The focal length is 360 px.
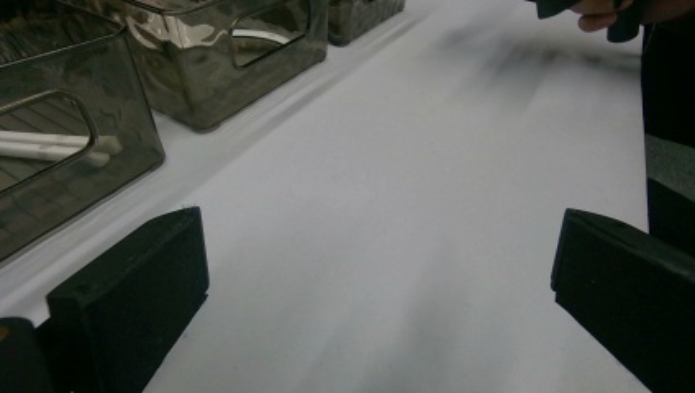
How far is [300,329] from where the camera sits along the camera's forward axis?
0.147 m

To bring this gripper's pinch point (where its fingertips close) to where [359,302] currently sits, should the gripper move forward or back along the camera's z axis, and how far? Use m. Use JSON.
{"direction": "forward", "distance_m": 0.046}

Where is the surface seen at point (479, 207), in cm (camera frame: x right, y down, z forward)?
(7.7, 0.7, 20.4)

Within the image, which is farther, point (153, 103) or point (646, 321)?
point (153, 103)

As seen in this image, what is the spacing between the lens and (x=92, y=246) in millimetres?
169

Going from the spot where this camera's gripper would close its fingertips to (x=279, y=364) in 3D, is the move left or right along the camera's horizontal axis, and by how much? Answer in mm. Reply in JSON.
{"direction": "left", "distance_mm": 36}

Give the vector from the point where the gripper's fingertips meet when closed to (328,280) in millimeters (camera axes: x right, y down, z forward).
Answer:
(-19, 33, 52)

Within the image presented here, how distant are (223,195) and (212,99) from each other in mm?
69

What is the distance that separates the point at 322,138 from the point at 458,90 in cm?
13.5

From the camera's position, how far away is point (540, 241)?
19.0 centimetres

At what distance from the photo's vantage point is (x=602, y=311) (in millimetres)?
74

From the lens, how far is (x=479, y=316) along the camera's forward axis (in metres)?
0.157

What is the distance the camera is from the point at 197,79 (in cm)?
21.0

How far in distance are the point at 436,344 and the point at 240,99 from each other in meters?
0.196

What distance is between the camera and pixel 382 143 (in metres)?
0.240

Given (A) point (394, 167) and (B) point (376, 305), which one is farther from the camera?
(A) point (394, 167)

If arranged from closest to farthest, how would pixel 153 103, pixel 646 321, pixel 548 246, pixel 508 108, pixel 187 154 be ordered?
1. pixel 646 321
2. pixel 548 246
3. pixel 187 154
4. pixel 153 103
5. pixel 508 108

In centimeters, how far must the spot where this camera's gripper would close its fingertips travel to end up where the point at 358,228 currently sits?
7.6

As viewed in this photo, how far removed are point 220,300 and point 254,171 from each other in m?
0.084

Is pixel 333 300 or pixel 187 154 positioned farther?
pixel 187 154

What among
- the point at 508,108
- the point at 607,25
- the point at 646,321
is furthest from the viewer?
the point at 607,25

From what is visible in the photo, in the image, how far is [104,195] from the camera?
0.185 metres

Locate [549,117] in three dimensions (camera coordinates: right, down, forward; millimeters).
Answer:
(162, -63, 280)

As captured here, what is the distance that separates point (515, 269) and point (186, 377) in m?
0.154

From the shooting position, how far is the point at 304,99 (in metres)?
0.272

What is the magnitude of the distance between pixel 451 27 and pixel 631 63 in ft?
0.617

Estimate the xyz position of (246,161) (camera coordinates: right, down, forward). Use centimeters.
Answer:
(-6.1, -2.1, 21.8)
